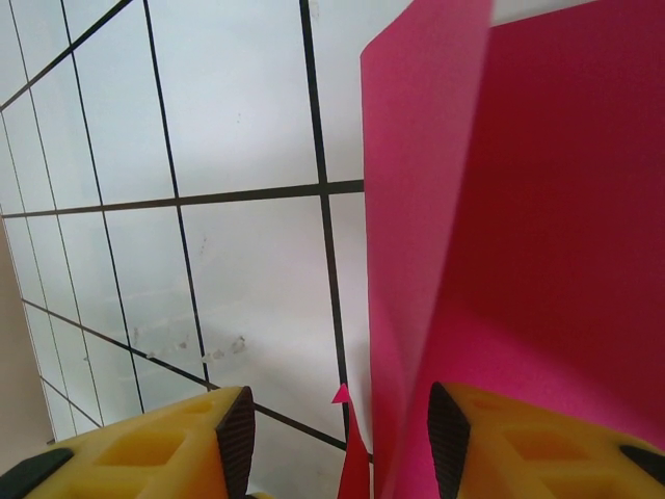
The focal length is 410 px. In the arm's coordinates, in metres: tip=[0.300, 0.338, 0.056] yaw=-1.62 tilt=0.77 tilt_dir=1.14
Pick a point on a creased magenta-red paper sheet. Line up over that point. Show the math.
Creased magenta-red paper sheet: at (515, 151)
Where the gripper would land: (432, 345)
Gap right in the image: about 0.020 m
Gap up in the image: about 0.056 m
Image right, in the arm's axes = (cos(yaw), sin(yaw)) = (cos(-1.62), sin(-1.62)) = (-0.049, -0.999)
Image up, in the arm's axes = (-sin(yaw), cos(yaw)) = (0.999, -0.049)
Move = gap right * image right + gap up * image up = 0.020 * (-0.049, -0.999) + 0.056 * (0.999, -0.049) = (0.055, -0.023) m
Goal = tip + move = (0.300, 0.338) + (0.055, -0.023) = (0.355, 0.315) m
Distance to move = sqrt(0.055^2 + (-0.023)^2) = 0.060 m
Lined up before moving (within 0.02 m)? 0.060 >= 0.02, so no
